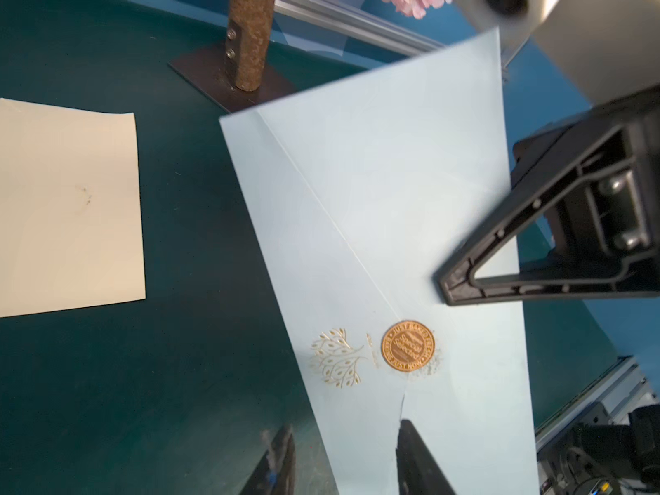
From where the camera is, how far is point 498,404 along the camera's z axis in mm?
130

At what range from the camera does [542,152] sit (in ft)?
0.351

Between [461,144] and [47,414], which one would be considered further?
[47,414]

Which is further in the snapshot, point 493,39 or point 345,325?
point 345,325

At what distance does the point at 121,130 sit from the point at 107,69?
87 mm

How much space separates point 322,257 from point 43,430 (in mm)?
249

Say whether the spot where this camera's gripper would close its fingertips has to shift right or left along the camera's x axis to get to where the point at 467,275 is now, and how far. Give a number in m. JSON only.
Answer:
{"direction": "right", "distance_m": 0.051}

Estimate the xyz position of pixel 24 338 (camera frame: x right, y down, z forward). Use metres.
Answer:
(-0.235, 0.065, 0.224)

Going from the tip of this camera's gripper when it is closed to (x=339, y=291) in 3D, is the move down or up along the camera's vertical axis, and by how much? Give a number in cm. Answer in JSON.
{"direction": "up", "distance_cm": 3.8}

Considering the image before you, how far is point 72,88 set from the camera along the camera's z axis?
333mm

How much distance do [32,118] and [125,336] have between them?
0.753 ft

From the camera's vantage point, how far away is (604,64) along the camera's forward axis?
9.4 centimetres

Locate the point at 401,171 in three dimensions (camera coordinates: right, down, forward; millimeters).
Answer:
(29, -28, 113)

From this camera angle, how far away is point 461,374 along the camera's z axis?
0.128 metres

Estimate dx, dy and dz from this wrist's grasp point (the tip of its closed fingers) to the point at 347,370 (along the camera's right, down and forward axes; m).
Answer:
(0.003, 0.000, 0.043)

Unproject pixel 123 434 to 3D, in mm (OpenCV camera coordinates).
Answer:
(-161, 136, 216)

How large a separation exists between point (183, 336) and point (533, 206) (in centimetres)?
28.1

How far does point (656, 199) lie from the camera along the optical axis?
0.272 feet

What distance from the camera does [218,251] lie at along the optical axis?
308mm

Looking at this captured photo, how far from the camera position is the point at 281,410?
0.260m

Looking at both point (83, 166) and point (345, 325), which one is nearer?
point (345, 325)

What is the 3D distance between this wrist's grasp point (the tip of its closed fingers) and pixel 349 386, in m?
0.045

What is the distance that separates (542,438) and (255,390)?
1.310 feet

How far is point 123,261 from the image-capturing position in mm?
271

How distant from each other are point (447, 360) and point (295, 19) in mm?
547

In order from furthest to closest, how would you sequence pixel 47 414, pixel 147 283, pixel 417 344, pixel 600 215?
pixel 147 283
pixel 47 414
pixel 417 344
pixel 600 215

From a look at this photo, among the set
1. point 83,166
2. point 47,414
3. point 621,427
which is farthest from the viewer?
point 621,427
